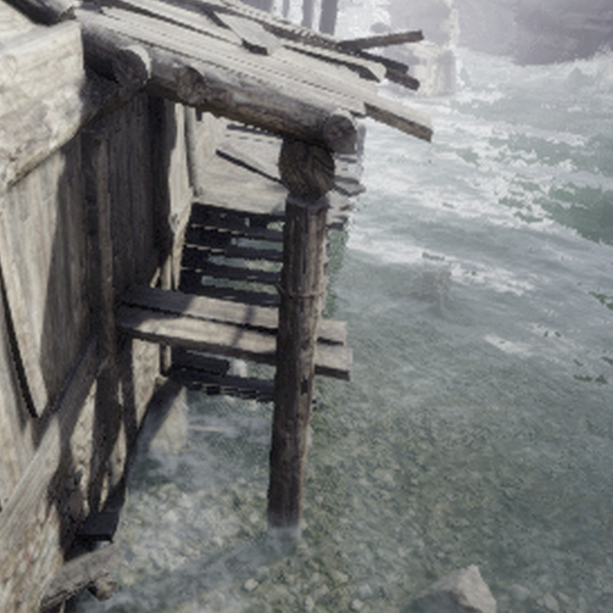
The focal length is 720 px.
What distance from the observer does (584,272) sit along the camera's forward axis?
704 inches

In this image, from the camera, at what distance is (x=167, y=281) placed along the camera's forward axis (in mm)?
10023

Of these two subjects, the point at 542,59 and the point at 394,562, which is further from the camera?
the point at 542,59

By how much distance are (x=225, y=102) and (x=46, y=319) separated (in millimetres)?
2489

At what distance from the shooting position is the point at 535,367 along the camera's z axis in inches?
536

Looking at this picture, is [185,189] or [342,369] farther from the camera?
[185,189]

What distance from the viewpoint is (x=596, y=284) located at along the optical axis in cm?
1735

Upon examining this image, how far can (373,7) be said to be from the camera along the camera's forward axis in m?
52.1

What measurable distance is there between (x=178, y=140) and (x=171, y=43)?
13.8ft

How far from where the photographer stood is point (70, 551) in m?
6.82

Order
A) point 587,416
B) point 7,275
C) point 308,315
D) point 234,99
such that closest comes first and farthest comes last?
point 7,275 < point 234,99 < point 308,315 < point 587,416

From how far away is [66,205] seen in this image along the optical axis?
6.25 m

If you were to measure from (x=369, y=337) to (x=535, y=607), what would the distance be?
20.2 ft

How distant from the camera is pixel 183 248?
37.7 feet

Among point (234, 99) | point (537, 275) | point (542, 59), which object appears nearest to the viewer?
point (234, 99)

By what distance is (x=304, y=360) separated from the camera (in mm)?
7596

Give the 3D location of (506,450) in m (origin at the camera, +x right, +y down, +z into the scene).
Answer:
(3.11, 2.29, 11.27)

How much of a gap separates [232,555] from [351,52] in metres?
6.26

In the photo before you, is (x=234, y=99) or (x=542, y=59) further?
(x=542, y=59)

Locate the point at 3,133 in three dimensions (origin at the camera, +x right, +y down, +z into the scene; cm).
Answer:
(-203, -114, 482)

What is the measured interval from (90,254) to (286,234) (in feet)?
6.31

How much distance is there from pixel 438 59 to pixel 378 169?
15144 millimetres

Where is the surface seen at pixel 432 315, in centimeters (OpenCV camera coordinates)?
(258, 24, 1506)
